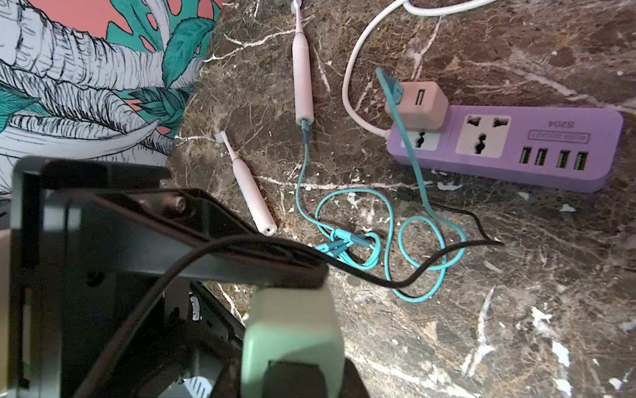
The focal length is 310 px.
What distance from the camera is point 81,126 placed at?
532mm

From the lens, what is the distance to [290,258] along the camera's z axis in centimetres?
10.3

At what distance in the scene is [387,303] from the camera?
1.031ft

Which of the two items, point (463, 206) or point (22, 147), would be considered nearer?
point (463, 206)

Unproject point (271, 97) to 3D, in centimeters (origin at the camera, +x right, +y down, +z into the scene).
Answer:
(-7.5, -15.0, 47.8)

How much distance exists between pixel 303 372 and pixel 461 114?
0.887 ft

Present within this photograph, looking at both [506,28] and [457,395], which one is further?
[506,28]

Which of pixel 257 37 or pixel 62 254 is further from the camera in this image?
pixel 257 37

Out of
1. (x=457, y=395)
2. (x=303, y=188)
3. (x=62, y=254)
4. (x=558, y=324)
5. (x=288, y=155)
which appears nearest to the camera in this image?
(x=62, y=254)

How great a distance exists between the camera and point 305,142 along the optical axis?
1.311 feet

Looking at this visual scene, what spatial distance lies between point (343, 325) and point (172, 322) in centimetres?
22.6

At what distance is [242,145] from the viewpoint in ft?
1.618

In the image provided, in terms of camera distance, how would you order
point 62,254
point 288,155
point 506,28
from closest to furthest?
point 62,254
point 506,28
point 288,155

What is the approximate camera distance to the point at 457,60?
33.0 centimetres

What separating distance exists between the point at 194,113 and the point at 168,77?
0.113 metres

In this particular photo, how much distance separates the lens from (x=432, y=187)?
31.6 centimetres

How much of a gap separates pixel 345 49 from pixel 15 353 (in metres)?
0.421

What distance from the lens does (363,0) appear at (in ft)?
1.365

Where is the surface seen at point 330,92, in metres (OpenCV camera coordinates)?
(0.015, -0.133, 0.413)

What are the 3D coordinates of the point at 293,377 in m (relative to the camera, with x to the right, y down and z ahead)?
(-0.006, 0.038, 0.071)

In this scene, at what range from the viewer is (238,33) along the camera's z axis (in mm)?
570

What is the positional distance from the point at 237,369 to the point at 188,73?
0.706 metres

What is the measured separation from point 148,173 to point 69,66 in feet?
1.813
